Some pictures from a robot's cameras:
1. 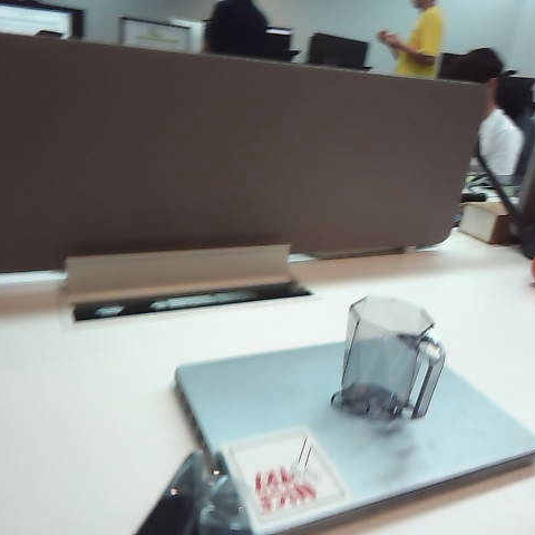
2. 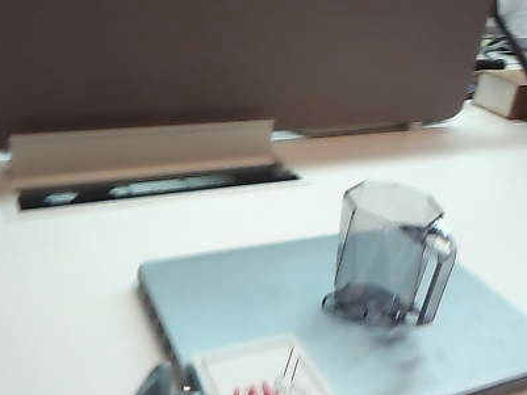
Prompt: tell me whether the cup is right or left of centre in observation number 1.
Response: right

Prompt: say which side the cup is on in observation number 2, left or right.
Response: right

